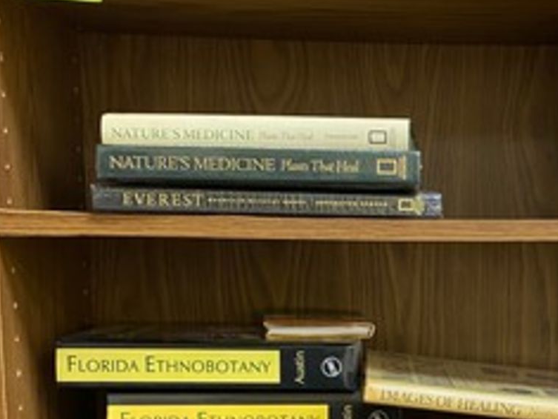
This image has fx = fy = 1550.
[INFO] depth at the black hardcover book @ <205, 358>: 1.36 m
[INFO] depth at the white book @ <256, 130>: 1.31 m
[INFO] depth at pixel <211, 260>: 1.59 m
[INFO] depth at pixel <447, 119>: 1.58 m
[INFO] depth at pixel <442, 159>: 1.59 m
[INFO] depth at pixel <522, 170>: 1.60 m
